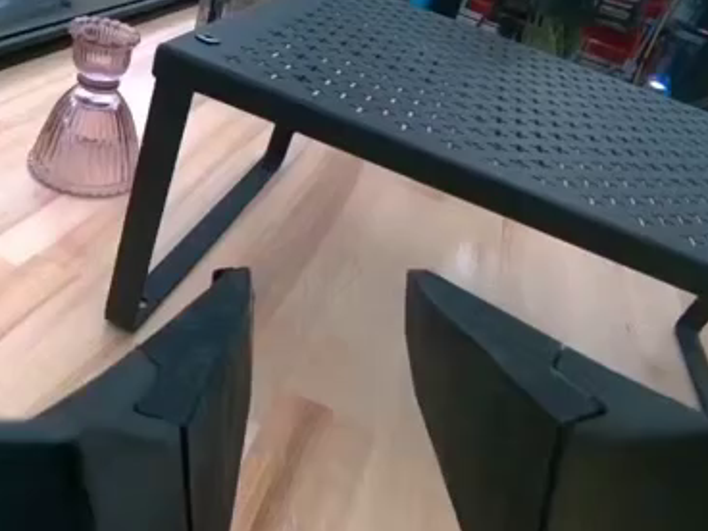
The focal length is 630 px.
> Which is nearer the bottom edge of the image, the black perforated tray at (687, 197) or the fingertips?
The fingertips.
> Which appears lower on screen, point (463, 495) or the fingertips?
Point (463, 495).
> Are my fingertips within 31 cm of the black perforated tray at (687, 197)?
Yep.
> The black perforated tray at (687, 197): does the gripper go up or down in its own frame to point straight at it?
Down.
